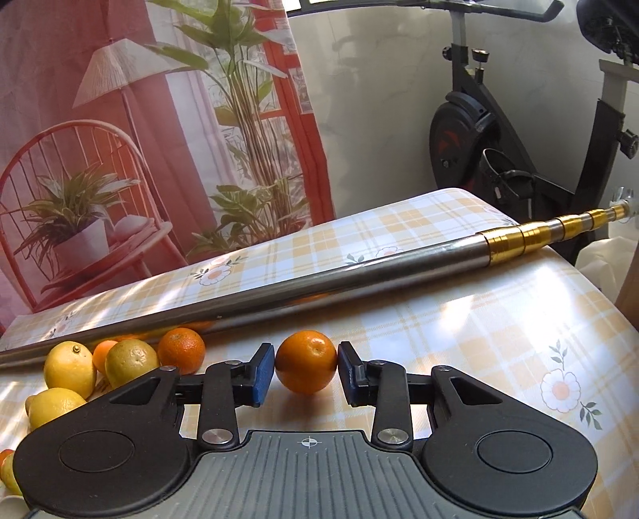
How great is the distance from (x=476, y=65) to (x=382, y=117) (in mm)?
509

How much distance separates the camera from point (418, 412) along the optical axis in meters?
0.129

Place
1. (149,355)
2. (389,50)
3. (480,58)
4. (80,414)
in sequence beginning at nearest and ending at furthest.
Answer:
(80,414) → (149,355) → (480,58) → (389,50)

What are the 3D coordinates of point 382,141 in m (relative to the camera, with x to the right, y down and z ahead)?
(0.320, -0.580, 1.138)

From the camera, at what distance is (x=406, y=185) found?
123.4 centimetres

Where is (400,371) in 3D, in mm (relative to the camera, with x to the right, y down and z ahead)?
(31, 30, 92)

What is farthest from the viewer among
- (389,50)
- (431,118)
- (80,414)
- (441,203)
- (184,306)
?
(431,118)

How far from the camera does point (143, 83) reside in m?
0.482

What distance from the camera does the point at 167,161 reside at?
0.602 metres

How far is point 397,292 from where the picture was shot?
0.735 feet

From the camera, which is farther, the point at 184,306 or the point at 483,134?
the point at 483,134

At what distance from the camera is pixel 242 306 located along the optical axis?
0.224 meters

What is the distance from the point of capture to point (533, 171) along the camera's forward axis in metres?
0.560

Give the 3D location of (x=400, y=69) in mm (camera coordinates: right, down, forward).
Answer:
(390, -867, 965)

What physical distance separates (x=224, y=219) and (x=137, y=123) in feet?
1.117

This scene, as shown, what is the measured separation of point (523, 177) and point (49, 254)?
3.366ft

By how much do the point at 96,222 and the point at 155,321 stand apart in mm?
484

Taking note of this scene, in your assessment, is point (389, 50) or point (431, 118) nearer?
point (389, 50)

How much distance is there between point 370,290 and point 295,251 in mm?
125

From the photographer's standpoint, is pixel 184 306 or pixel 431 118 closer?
pixel 184 306

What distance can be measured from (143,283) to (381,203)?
3.699 ft

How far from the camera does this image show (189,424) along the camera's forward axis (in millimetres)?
155

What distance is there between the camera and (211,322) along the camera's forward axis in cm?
22.6
